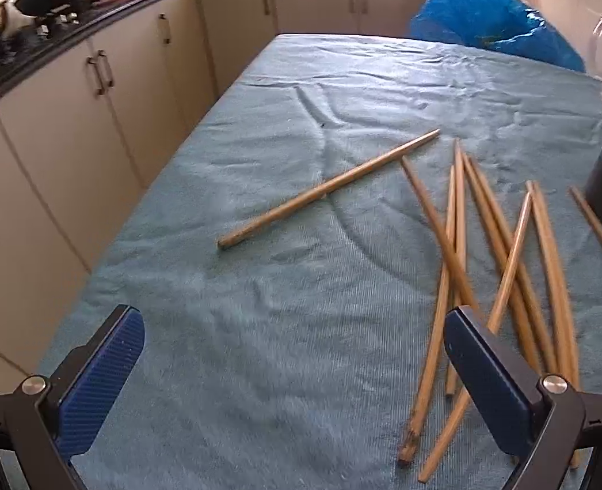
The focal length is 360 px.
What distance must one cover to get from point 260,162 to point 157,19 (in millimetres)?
1176

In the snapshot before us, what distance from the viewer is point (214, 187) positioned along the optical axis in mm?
283

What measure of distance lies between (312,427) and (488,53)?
2.037 ft

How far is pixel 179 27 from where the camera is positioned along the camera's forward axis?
120.4cm

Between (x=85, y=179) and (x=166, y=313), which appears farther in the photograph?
(x=85, y=179)

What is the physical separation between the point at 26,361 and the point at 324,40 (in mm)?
1045

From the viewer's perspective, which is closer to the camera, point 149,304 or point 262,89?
point 149,304

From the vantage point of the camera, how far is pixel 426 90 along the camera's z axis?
38.9 cm

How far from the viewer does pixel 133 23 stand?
0.93 m

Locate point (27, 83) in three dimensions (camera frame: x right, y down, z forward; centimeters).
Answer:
(-66.9, -37.1, 60.1)

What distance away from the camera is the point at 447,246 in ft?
0.71

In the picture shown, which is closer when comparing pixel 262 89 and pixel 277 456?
pixel 277 456

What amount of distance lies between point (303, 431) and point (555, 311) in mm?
169

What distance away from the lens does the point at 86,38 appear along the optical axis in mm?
752

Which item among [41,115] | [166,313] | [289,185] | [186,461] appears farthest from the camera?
[41,115]

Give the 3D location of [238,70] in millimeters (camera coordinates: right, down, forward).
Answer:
(-308, -849, 1566)

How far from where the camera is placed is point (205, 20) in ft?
4.48

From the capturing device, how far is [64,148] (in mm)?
785

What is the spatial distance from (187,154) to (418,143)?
8.60 inches

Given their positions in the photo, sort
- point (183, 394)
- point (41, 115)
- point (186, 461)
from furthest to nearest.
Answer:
point (41, 115) > point (183, 394) > point (186, 461)

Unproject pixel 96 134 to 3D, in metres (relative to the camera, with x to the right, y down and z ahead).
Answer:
(-0.624, -0.321, 0.910)

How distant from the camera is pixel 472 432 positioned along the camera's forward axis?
0.489 ft

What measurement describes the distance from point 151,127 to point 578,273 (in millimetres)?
1335
